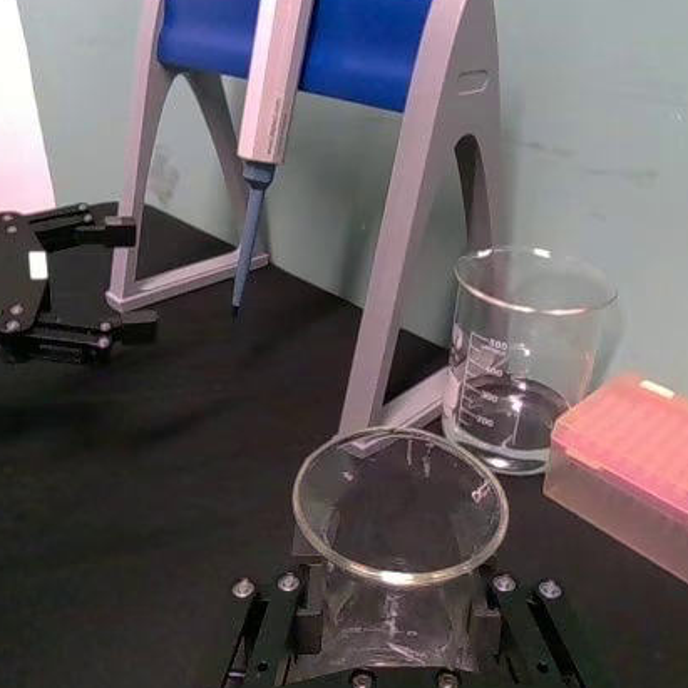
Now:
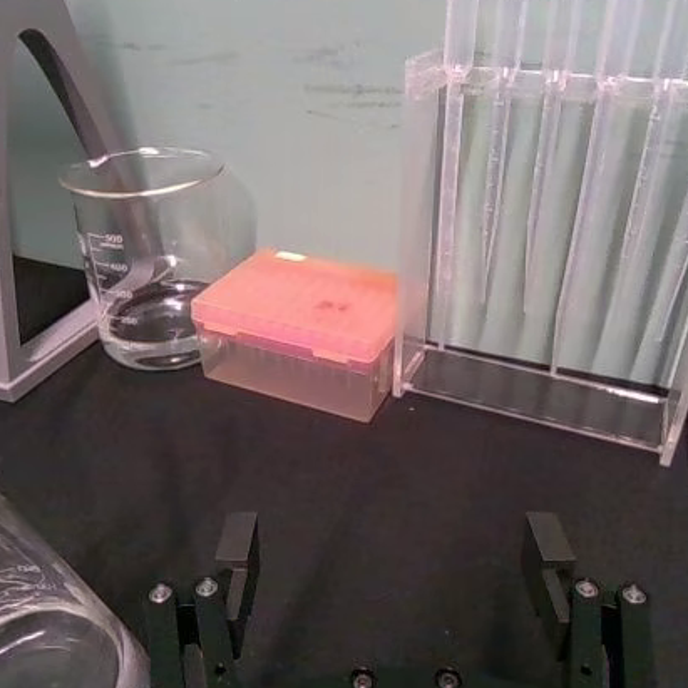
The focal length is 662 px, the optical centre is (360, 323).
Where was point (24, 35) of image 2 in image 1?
[461, 139]
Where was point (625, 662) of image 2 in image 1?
on the gripper
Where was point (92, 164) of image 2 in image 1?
[476, 257]
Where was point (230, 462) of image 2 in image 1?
[573, 608]
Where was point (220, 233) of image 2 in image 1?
[593, 353]
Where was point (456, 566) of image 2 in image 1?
out of view
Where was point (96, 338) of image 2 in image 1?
[437, 417]
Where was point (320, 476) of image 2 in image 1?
[676, 661]
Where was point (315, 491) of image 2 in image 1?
[672, 680]
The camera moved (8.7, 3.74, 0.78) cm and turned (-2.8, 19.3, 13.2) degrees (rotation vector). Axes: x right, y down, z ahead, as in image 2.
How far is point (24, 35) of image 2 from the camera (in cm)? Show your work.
Same point in image 1: (461, 139)
Lens distortion: small
Corrected for the turn = (461, 139) rotated by (2.8, -19.3, -13.2) degrees = (187, 108)
Shift in x = 187 - 24 = 163 px
Pixels from centre = 187 - 360 = -173 px
Depth = (focal length * move right - pixels from centre * move ahead) / shift = (662 * 8.7 - (-173) * 0.78) / 163 = (5759.4 - (-134.94)) / 163 = 5894.34 / 163 = 36.2 cm
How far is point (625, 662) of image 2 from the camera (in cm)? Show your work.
Same point in image 1: it moves with the camera, so can't triangulate
Depth: about 12.5 cm
